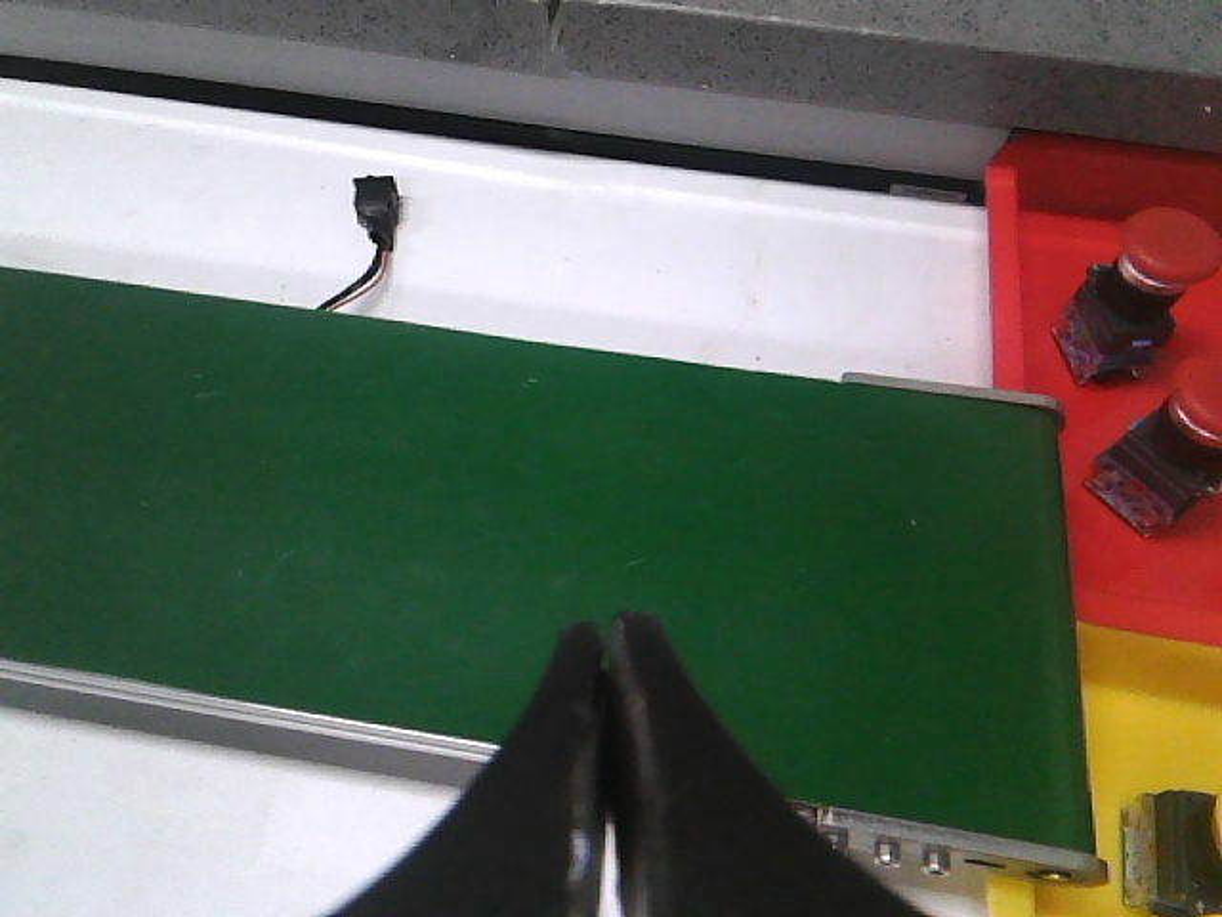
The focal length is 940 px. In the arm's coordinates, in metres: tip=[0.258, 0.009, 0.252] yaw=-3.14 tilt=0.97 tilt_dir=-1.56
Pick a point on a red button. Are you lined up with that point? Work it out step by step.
Red button: at (1173, 247)
Going straight down, the gripper lands: below the picture
Gap right in the picture ≈ 0.207 m
Gap up in the picture ≈ 0.224 m
Picture right, in the arm's axes = (cos(yaw), sin(yaw)) = (cos(-3.14), sin(-3.14)) = (-1.000, -0.002)
Picture up, in the arm's axes = (-sin(yaw), cos(yaw)) = (0.002, -1.000)
Move = gap right × picture right + gap up × picture up = 0.207 × (-1.000, -0.002) + 0.224 × (0.002, -1.000) = (-0.207, -0.224) m
Goal = tip + move = (0.258, 0.009) + (-0.207, -0.224) = (0.051, -0.215) m
Length of the move = √((-0.207)² + (-0.224)²) = 0.305 m
Lined up (within 0.02 m)? 0.305 ≥ 0.02, so no
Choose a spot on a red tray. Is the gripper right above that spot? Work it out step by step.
Red tray: at (1062, 191)
Going straight down, the gripper lands: below the picture
Gap right in the picture ≈ 0.212 m
Gap up in the picture ≈ 0.319 m
Picture right, in the arm's axes = (cos(yaw), sin(yaw)) = (cos(-3.14), sin(-3.14)) = (-1.000, -0.002)
Picture up, in the arm's axes = (-sin(yaw), cos(yaw)) = (0.002, -1.000)
Move = gap right × picture right + gap up × picture up = 0.212 × (-1.000, -0.002) + 0.319 × (0.002, -1.000) = (-0.211, -0.319) m
Goal = tip + move = (0.258, 0.009) + (-0.211, -0.319) = (0.047, -0.310) m
Length of the move = √((-0.211)² + (-0.319)²) = 0.382 m
Lined up (within 0.02 m)? 0.382 ≥ 0.02, so no
